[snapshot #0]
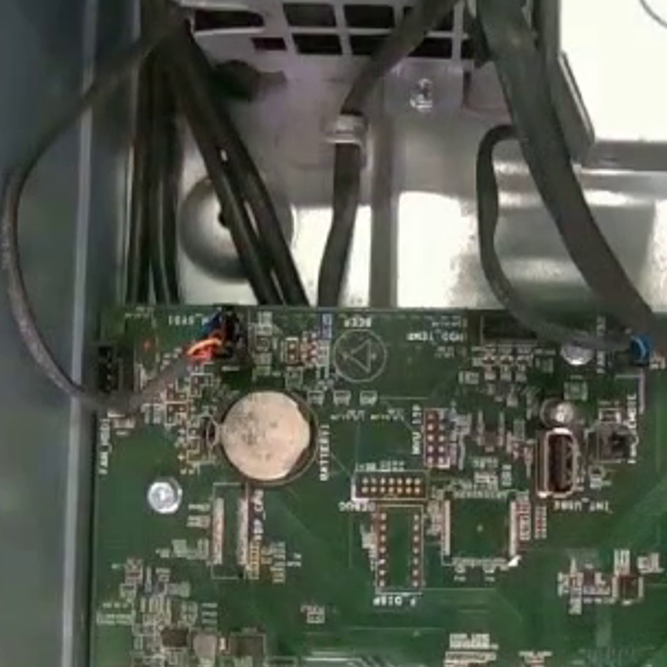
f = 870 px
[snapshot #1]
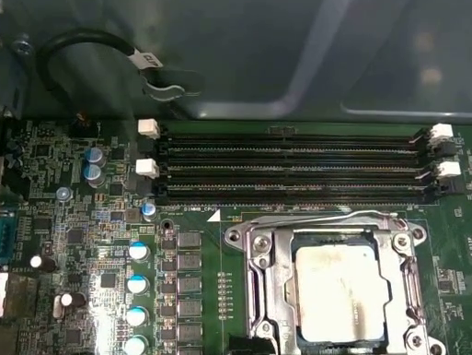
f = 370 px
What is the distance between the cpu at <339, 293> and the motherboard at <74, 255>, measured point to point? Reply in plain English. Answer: Roughly 126 mm in a straight line.
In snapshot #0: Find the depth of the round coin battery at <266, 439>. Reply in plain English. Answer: Somewhere near 196 mm.
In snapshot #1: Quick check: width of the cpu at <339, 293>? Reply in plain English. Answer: Maybe 46 mm.
